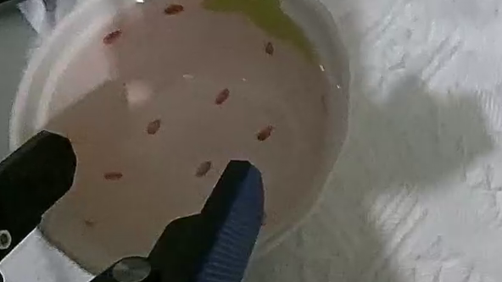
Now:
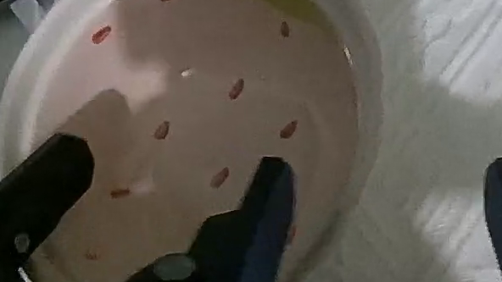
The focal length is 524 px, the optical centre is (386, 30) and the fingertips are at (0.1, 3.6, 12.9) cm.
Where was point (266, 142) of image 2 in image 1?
[244, 143]
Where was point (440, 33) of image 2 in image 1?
[398, 63]
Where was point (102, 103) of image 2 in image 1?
[106, 96]
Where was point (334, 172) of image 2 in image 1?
[303, 171]
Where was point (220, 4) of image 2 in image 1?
[216, 22]
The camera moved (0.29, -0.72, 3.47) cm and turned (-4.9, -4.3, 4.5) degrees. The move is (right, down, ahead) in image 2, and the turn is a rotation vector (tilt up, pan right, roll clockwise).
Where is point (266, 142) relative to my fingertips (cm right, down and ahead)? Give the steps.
Match in image 1: (244, 143)
Lens distortion: small
With the camera's turn undone = (244, 143) rotated by (4.9, 4.3, -4.5) degrees = (294, 104)
Parallax in y = 104 − 142 = -38 px
Pixels from centre = 104 − 30 = 74 px
Depth = (focal length × move down − pixels from centre × move ahead) ÷ parallax = (524 × (-0.72) − 74 × 3.47) ÷ (-38) = (-377.28 − 256.78) ÷ (-38) = -634.06 ÷ (-38) = 16.7 cm
Right of the camera ≈ -4.0 cm
Down from the camera ≈ 3.7 cm
From the fingertips = (right, down, depth) − fingertips = (-4.0, 3.7, 16.7) − (0.1, 3.6, 12.9) = (-4.1, 0.1, 3.8) cm
If I closed now, would that point be between the fingertips? no
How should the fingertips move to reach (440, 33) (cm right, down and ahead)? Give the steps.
Match in image 1: (398, 63)
Lens distortion: small
With the camera's turn undone = (398, 63) rotated by (4.9, 4.3, -4.5) degrees = (438, 16)
Parallax in y = 16 − 33 = -17 px
Pixels from centre = 16 − 30 = -14 px
Depth = (focal length × move down − pixels from centre × move ahead) ÷ parallax = (524 × (-0.72) − (-14) × 3.47) ÷ (-17) = (-377.28 − (-48.58)) ÷ (-17) = -328.7 ÷ (-17) = 19.3 cm
Right of the camera = (x − centre x) × depth ÷ focal length = (440 − 386) × 19.3 ÷ 524 = 2.0 cm
Down from the camera = (y − centre y) × depth ÷ focal length = (33 − 30) × 19.3 ÷ 524 = 0.1 cm
From the fingertips = (right, down, depth) − fingertips = (2.0, 0.1, 19.3) − (0.1, 3.6, 12.9) = (1.9, -3.5, 6.4) cm
If I closed now, would that point be between the fingertips? no
